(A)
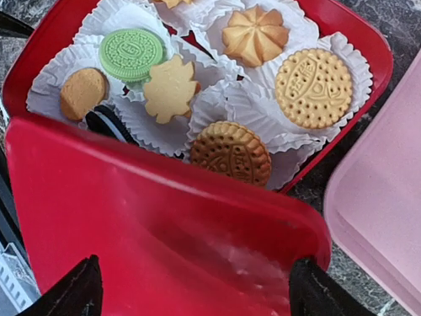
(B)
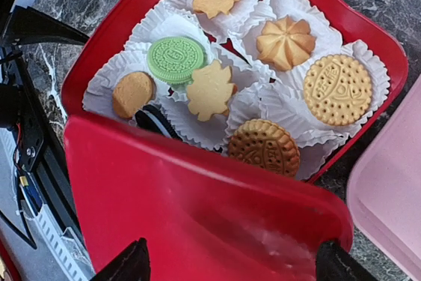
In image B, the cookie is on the right.
